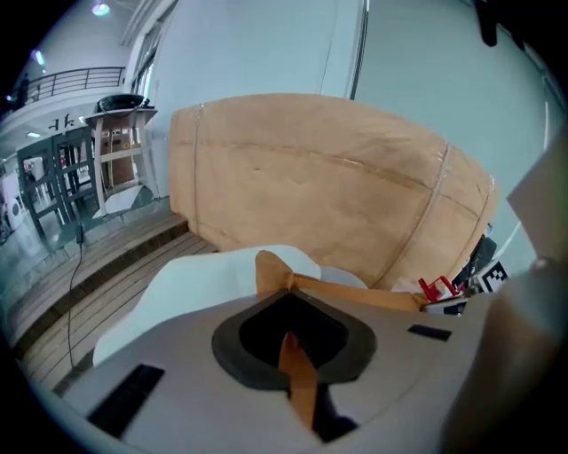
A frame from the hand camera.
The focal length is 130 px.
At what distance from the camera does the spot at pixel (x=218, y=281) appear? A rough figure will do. About 0.24 meters from the camera.
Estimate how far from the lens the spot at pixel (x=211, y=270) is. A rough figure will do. The camera is 0.25 meters from the spot at pixel (x=211, y=270).
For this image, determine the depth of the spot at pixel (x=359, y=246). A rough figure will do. It's 0.55 meters away.
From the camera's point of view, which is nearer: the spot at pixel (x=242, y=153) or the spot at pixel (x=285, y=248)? Looks like the spot at pixel (x=285, y=248).
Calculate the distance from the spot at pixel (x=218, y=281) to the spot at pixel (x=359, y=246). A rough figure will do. ~0.55 meters
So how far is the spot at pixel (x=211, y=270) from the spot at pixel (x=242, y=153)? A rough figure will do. 0.55 meters
